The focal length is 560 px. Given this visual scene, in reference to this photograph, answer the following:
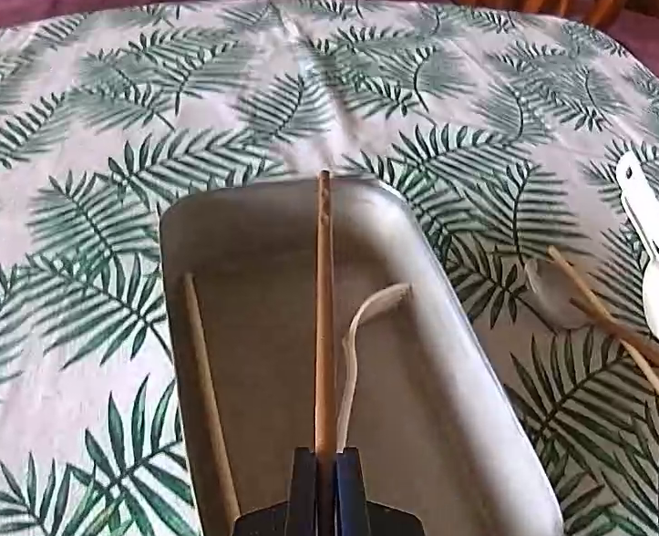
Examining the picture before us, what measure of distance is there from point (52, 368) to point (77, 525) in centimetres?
8.3

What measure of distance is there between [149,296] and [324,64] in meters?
0.31

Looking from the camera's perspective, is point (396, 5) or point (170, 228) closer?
point (170, 228)

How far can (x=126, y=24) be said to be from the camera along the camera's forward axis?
53.9 cm

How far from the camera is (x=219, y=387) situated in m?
0.25

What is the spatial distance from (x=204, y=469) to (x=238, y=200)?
0.13m

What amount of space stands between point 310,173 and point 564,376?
20.8cm

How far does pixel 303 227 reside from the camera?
0.30 m

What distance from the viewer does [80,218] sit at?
32.6 cm

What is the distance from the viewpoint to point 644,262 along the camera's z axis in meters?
0.36

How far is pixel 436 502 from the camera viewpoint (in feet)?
0.74

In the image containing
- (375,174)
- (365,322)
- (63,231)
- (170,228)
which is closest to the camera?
(170,228)

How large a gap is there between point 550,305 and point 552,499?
0.17m

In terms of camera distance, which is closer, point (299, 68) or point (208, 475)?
point (208, 475)

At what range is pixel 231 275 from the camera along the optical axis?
298mm

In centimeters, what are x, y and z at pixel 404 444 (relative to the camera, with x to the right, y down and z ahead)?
(3.4, 8.0, 24.4)

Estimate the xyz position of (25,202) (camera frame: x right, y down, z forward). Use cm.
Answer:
(-20.0, -4.7, 33.1)

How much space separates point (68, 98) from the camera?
424mm

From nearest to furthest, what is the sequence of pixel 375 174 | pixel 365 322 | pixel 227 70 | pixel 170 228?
pixel 170 228 < pixel 365 322 < pixel 375 174 < pixel 227 70

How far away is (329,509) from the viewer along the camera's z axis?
110mm

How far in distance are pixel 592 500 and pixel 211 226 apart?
0.766ft

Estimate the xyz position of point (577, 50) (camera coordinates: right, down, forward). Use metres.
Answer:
(0.321, -0.291, 0.646)

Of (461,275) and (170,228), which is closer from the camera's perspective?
(170,228)
